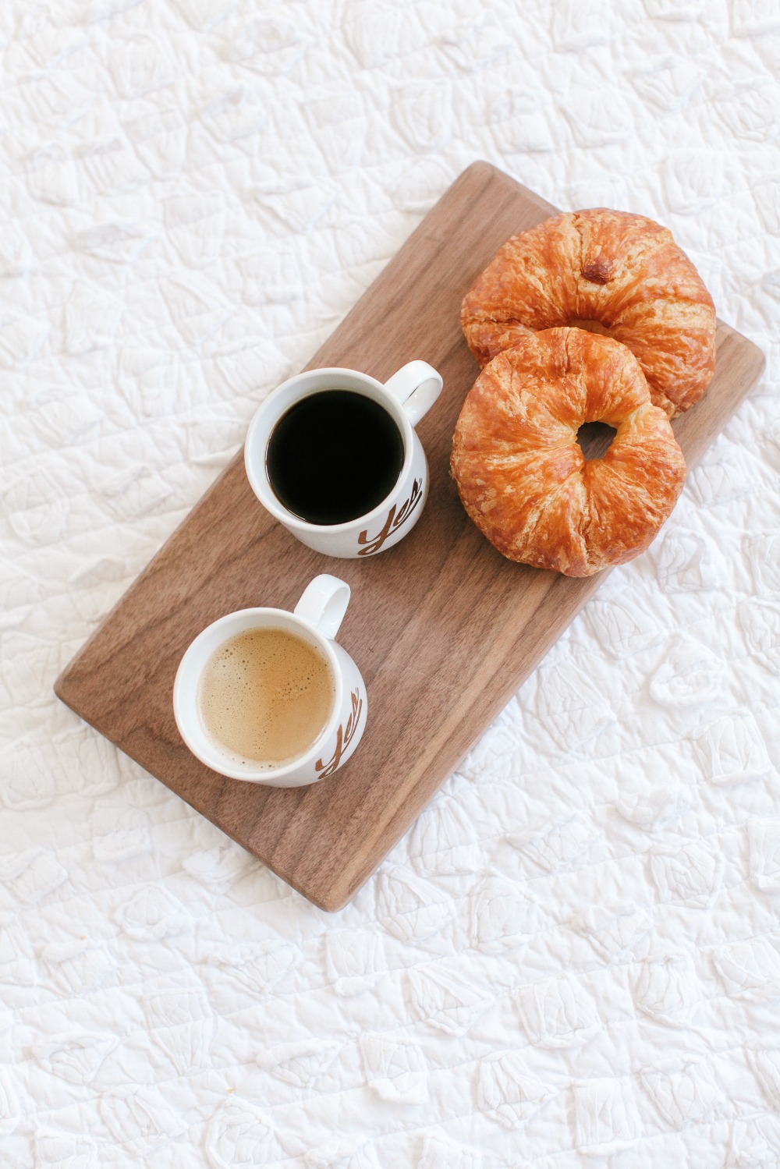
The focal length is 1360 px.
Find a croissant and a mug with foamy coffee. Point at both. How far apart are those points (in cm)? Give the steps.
Croissant: at (601, 298), depth ~ 72.4 cm
Mug with foamy coffee: at (274, 692), depth ~ 72.2 cm
Difference in the image plane ~ 27.2 cm
Depth difference = 72.4 - 72.2 = 0.2 cm
Straight-line distance = sqrt(difference in the image plane**2 + depth difference**2) = sqrt(27.2**2 + 0.2**2) = 27.2 cm
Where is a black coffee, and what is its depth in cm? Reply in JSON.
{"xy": [334, 456], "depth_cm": 71.7}
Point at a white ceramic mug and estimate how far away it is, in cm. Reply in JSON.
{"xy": [344, 676], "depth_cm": 70.1}
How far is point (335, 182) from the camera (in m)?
0.862
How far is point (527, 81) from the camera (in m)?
0.856
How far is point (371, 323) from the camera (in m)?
0.796
